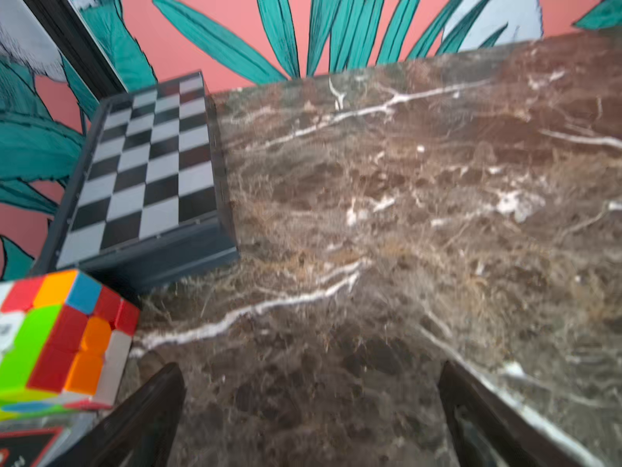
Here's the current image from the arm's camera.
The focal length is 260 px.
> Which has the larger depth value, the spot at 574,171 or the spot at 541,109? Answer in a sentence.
Looking at the spot at 574,171 and the spot at 541,109, the one further back is the spot at 541,109.
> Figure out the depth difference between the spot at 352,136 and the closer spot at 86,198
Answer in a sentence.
The additional distance from the camera to the spot at 352,136, beyond the spot at 86,198, is 0.05 meters.
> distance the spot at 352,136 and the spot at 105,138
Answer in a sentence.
The distance separating the spot at 352,136 and the spot at 105,138 is roughly 0.26 meters.
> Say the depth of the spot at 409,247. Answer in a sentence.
The spot at 409,247 has a depth from the camera of 0.19 meters.
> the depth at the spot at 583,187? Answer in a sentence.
The scene depth at the spot at 583,187 is 0.19 meters.
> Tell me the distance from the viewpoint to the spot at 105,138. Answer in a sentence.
In this image, the depth of the spot at 105,138 is roughly 0.27 meters.
